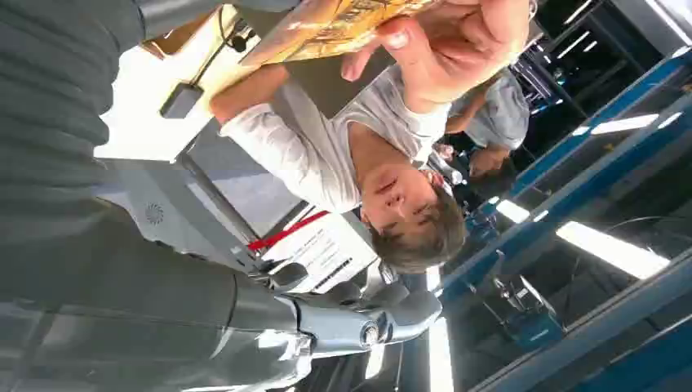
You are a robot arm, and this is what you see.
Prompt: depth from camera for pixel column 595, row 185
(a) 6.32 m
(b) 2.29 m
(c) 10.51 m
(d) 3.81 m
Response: d

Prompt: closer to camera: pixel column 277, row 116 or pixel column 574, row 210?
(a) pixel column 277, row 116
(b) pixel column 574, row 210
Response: a

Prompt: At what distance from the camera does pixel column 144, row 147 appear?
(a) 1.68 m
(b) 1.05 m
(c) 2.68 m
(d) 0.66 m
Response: d

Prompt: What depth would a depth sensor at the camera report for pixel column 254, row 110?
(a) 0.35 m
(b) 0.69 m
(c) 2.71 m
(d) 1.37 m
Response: b

